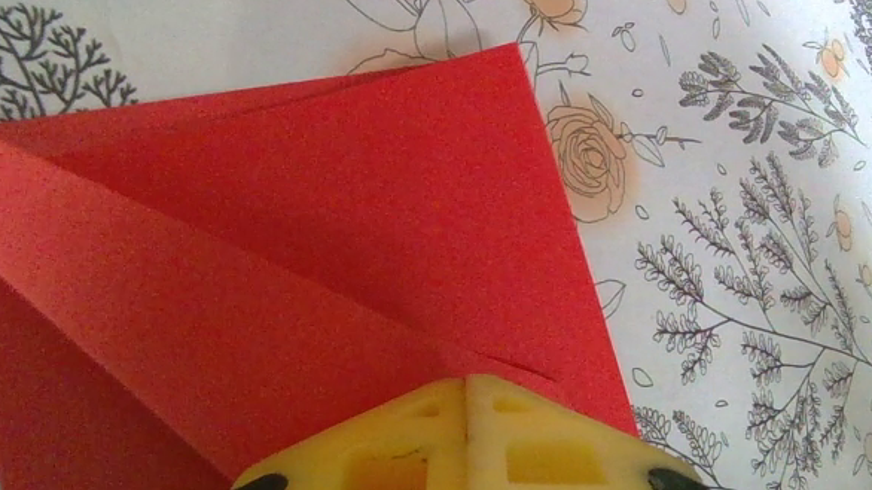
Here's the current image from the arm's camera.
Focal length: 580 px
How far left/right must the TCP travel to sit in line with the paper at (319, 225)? 0.02 m to the left
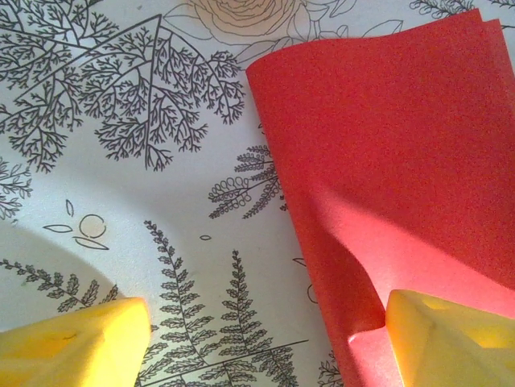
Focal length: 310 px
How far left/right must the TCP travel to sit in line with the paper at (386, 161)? 0.04 m to the right
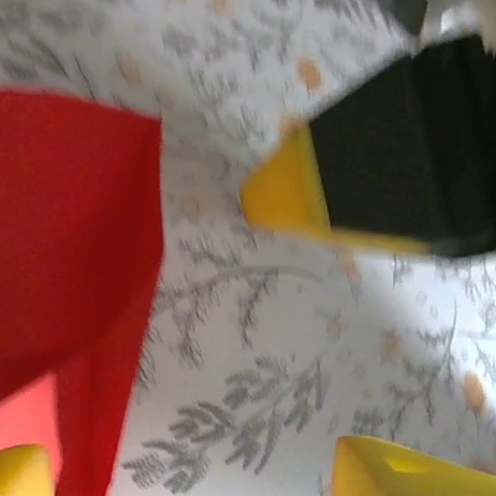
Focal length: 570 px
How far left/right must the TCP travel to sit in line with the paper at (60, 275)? 0.04 m to the left
